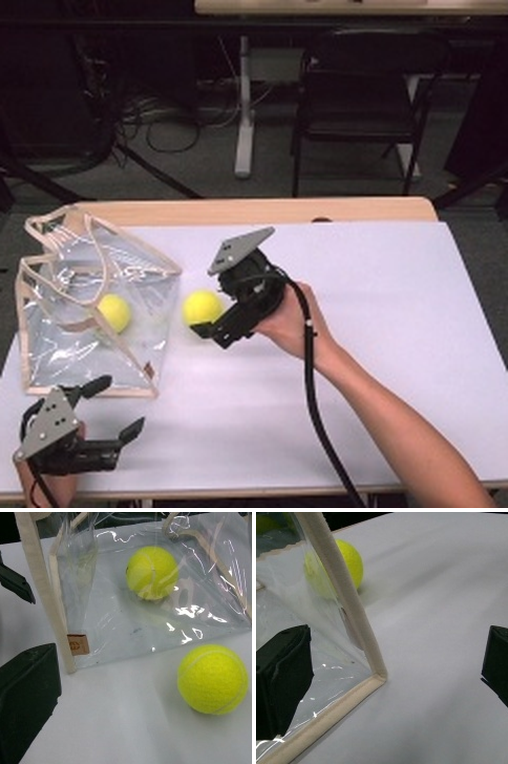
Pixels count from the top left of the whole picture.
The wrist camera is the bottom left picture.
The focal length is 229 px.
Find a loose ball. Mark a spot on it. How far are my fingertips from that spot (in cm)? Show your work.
Where the fingertips would meet: at (168, 650), depth: about 11.2 cm
Loose ball: at (212, 679), depth: about 19.3 cm
Ahead = object depth - fingertip depth = 19.3 - 11.2 = 8.1 cm
Right of the fingertips: about 4.3 cm
Down from the fingertips: about 2.9 cm
Distance = sqrt(ahead^2 + right^2 + down^2) = sqrt(8.1^2 + 4.3^2 + 2.9^2) = 9.6 cm
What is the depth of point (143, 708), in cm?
23.8
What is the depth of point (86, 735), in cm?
22.2
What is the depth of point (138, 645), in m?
0.278
